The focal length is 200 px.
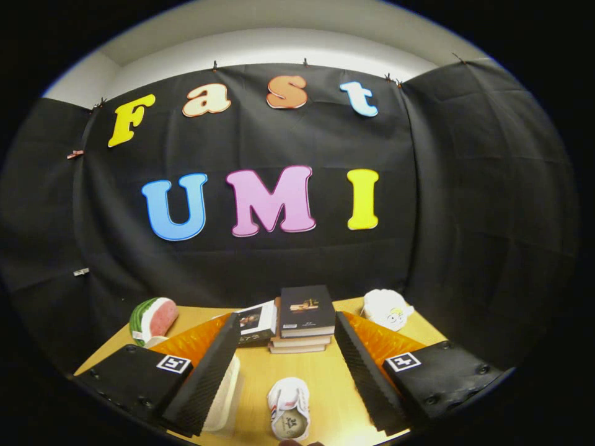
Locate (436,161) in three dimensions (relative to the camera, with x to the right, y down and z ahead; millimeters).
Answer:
(722, -374, 829)

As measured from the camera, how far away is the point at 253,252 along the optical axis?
0.860 meters

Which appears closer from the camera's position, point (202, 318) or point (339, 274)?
point (202, 318)

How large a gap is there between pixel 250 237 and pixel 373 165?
0.696 metres

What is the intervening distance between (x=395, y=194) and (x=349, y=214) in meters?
0.291

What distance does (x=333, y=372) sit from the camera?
386 mm

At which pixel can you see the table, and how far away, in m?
[261,371], 0.400 m

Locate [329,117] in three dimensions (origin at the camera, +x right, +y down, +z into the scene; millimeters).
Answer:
(157, -583, 848)

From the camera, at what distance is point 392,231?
967mm

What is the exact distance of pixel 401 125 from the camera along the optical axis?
0.908 metres

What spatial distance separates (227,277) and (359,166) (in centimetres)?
84.3

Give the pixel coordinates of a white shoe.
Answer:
[289, 409]

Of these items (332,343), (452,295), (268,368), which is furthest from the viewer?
(452,295)

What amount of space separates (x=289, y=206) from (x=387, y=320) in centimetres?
62.8

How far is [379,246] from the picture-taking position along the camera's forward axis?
965 millimetres

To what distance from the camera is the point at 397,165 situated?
3.039ft

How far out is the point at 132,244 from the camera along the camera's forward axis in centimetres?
75.2

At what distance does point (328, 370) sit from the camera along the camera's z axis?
396 mm

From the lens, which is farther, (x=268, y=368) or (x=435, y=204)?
(x=435, y=204)
